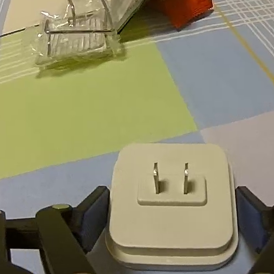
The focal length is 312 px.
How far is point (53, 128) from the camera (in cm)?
20.1
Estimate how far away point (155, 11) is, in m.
0.28
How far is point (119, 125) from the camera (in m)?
0.20
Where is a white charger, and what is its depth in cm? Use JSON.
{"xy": [172, 205], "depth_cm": 13.2}
